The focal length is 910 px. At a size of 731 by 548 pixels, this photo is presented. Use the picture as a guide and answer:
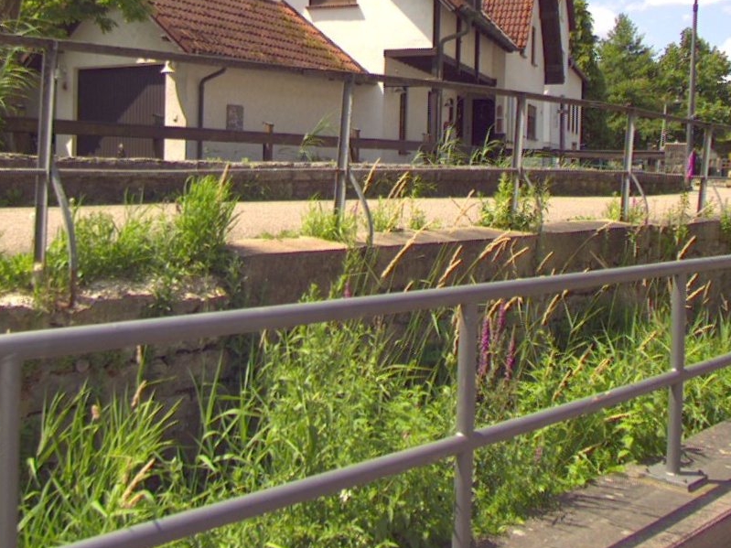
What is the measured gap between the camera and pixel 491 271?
6.39 meters

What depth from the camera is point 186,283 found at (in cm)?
438

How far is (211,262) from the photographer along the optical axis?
4.62m

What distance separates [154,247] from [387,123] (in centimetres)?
1717

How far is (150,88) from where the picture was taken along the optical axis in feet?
54.4

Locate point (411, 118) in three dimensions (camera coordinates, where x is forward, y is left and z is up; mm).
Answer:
(23138, -1144, 3809)

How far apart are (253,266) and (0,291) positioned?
4.40ft

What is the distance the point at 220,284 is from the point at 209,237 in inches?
10.9

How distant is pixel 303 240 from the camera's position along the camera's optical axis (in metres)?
5.09

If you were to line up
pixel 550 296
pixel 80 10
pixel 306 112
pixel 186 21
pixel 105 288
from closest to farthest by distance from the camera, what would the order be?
1. pixel 105 288
2. pixel 550 296
3. pixel 80 10
4. pixel 186 21
5. pixel 306 112

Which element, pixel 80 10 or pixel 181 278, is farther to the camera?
pixel 80 10

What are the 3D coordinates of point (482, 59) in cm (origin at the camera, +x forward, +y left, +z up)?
(2573, -326, 584)

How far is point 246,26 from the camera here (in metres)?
17.9

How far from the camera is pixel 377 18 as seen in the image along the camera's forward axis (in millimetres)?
20779

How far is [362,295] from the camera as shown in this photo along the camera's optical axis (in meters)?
5.34

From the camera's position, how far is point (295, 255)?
192 inches

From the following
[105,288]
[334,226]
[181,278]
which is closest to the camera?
[105,288]

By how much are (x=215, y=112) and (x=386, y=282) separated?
12054mm

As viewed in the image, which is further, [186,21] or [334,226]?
[186,21]

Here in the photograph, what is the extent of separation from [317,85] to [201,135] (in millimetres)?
5852

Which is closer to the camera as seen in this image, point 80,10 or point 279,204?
point 279,204

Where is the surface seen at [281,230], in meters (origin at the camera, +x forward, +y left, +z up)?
(5.31, 0.50, 0.25)

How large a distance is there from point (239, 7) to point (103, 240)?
50.7ft
